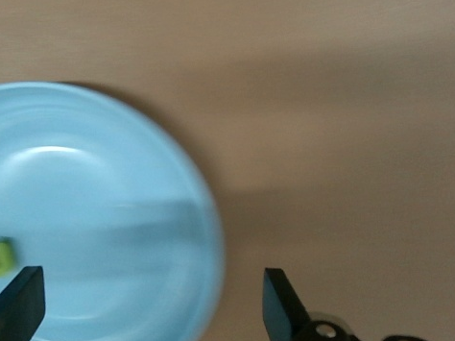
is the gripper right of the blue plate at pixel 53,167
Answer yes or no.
Yes
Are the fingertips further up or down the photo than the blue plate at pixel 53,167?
Down
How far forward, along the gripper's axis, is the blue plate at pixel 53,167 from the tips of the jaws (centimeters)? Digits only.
6.6
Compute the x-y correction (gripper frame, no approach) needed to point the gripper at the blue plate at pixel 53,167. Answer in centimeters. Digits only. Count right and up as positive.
[-6.5, 4.5]
